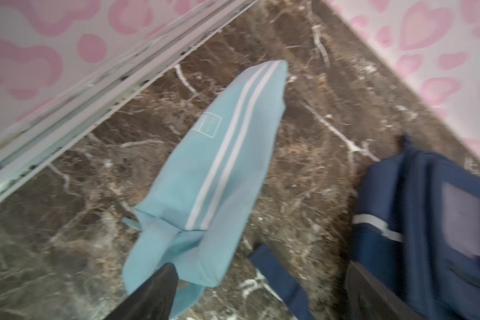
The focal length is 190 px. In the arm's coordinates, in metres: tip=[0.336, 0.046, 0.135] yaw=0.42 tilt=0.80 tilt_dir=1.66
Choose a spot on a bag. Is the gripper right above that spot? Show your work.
Bag: pixel (193, 210)
Where the gripper would land: (234, 256)
Offset right in the picture ≈ -0.034 m
Offset up in the picture ≈ 0.035 m
Picture right, in the arm's axes = (cos(yaw), sin(yaw)) = (cos(0.42), sin(0.42)) = (0.913, 0.408)
Picture up, in the arm's axes = (-sin(yaw), cos(yaw)) = (-0.408, 0.913)
Move = offset right × picture right + offset up × picture up = -0.034 × (0.913, 0.408) + 0.035 × (-0.408, 0.913) = (-0.045, 0.018) m
Target = tip + move = (0.336, 0.046) + (-0.045, 0.018) = (0.291, 0.064) m
Length of the move = √((-0.045)² + 0.018²) = 0.048 m
Lined up (within 0.02 m)? 0.048 ≥ 0.02, so no
